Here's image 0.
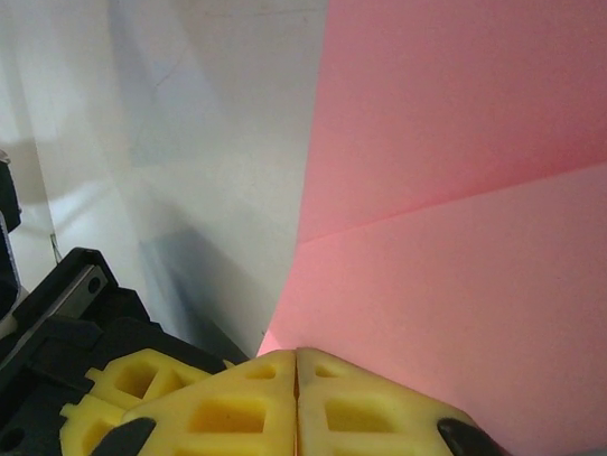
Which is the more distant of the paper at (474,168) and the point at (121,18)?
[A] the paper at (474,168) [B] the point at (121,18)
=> B
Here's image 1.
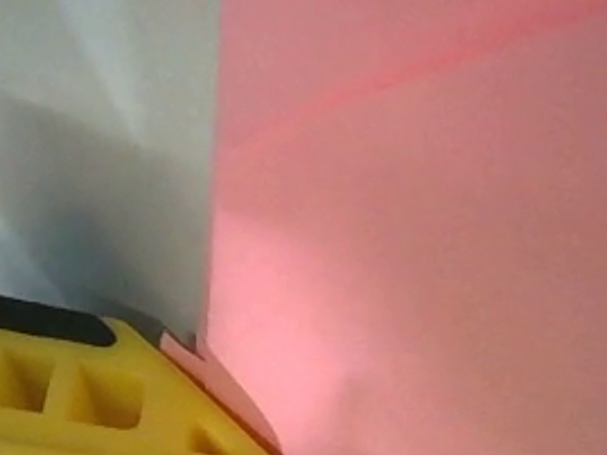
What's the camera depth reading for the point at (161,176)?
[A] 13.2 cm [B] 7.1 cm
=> A
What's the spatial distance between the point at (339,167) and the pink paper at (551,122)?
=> 2.9 cm
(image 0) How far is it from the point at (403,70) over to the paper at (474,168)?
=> 2.0 cm
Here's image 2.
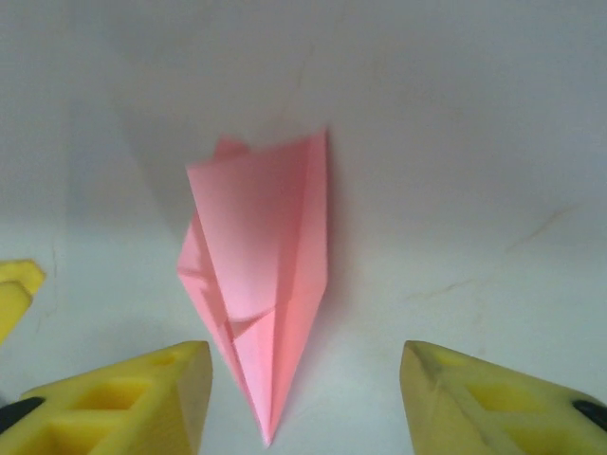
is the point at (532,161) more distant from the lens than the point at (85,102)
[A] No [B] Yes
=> A
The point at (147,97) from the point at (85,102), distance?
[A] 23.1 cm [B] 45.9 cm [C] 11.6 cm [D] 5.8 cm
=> C
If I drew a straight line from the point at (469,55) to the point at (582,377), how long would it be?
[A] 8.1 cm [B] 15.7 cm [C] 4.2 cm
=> B
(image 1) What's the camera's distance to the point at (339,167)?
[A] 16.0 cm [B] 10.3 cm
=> B
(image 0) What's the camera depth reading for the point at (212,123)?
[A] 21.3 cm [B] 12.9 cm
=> B
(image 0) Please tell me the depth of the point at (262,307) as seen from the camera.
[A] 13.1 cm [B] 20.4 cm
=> A
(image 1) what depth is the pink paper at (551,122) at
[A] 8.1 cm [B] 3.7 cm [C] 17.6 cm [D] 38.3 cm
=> A
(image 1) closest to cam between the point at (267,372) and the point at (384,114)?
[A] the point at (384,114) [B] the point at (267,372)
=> A
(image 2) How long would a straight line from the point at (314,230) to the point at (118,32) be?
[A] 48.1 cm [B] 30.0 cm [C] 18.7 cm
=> B
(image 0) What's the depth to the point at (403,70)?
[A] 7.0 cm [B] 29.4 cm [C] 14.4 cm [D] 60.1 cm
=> A
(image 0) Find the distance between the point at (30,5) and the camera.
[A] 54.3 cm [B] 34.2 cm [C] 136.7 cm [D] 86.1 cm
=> B
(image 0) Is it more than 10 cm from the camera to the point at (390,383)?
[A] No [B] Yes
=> A
